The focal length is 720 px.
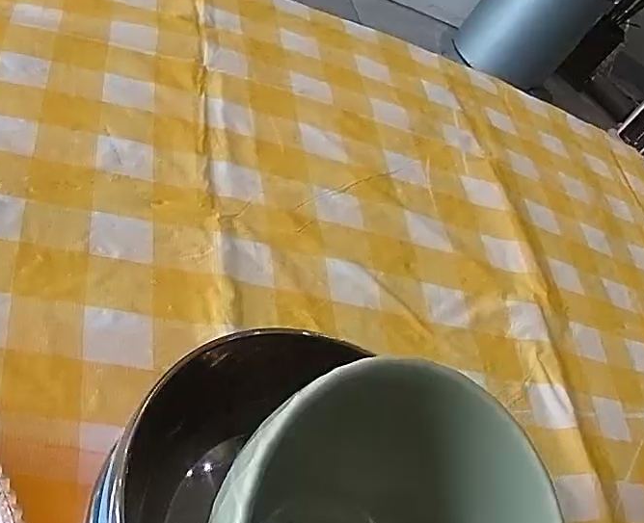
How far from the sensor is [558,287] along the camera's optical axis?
18.95 inches

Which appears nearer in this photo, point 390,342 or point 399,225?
point 390,342

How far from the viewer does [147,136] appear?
0.376 m

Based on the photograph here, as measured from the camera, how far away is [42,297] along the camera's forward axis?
0.285 metres

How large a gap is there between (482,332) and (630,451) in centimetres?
13.0

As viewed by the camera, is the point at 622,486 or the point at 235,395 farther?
the point at 622,486

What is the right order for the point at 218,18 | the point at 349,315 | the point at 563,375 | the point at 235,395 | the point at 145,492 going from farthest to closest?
the point at 218,18 → the point at 563,375 → the point at 349,315 → the point at 235,395 → the point at 145,492

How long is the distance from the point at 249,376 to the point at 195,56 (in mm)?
301

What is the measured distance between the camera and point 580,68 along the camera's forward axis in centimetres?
187.3

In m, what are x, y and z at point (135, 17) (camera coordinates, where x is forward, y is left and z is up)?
(0.440, 0.116, 0.162)

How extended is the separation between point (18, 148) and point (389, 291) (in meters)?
0.207

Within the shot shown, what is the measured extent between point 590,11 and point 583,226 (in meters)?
1.146

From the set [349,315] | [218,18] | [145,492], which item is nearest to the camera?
[145,492]

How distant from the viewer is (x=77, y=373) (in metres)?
0.271

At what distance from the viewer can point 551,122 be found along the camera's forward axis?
2.150 ft

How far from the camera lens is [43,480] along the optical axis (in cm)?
23.8

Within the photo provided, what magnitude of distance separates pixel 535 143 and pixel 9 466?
1.670 ft

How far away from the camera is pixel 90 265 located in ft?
1.006

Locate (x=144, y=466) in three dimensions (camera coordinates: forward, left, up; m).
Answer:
(0.161, 0.042, -0.048)

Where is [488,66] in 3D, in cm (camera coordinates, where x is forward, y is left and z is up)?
(162.9, -39.5, 46.4)

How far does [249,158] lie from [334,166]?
0.059 metres

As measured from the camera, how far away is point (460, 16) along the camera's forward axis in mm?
1730

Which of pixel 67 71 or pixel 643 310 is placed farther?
pixel 643 310
